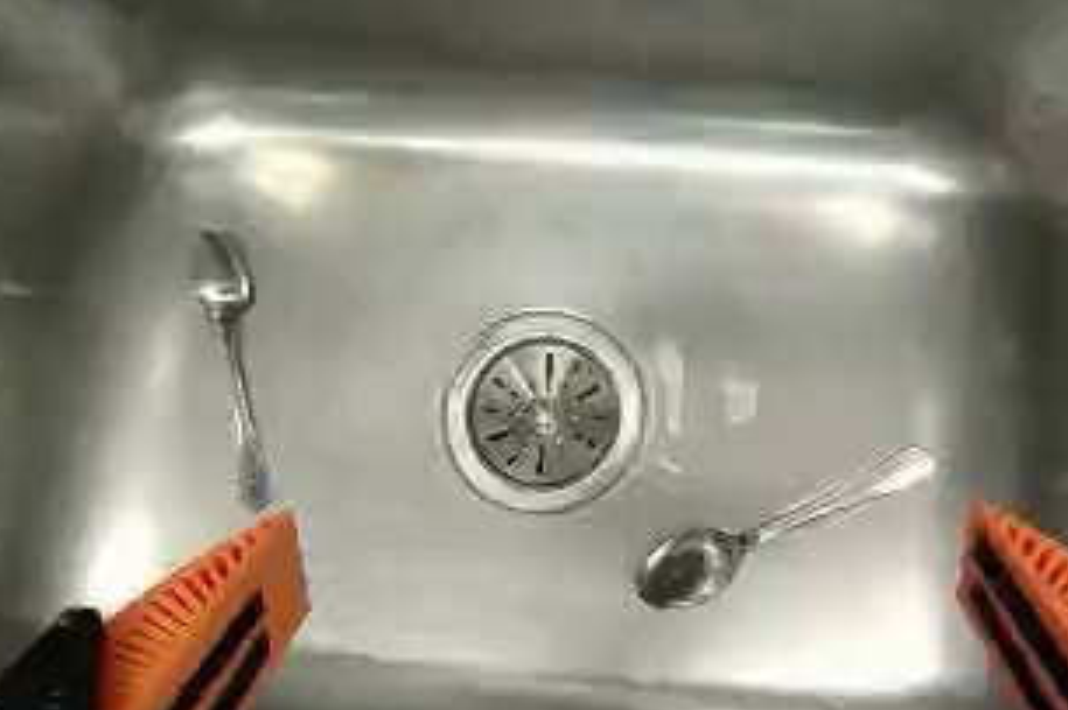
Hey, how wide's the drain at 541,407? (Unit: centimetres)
10.9 cm.
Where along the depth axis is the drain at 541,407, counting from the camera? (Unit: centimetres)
46.6 cm.
